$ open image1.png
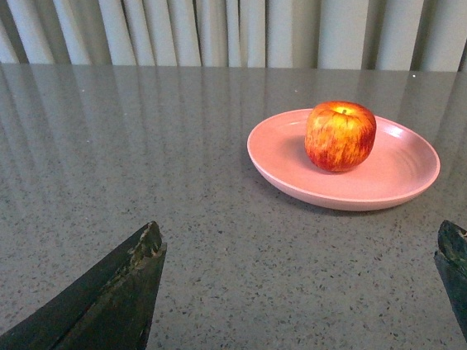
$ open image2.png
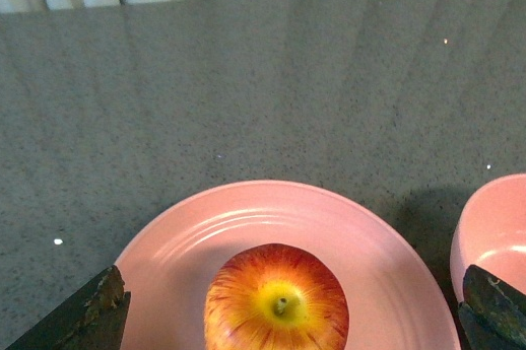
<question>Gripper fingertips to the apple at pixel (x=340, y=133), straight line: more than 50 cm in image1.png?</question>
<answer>Nope.</answer>
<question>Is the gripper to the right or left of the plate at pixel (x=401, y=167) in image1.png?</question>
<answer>Left.</answer>
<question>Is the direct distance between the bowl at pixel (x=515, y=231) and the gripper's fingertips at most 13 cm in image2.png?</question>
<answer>Nope.</answer>
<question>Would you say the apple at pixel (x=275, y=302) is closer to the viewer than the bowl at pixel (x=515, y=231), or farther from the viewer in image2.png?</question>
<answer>Closer.</answer>
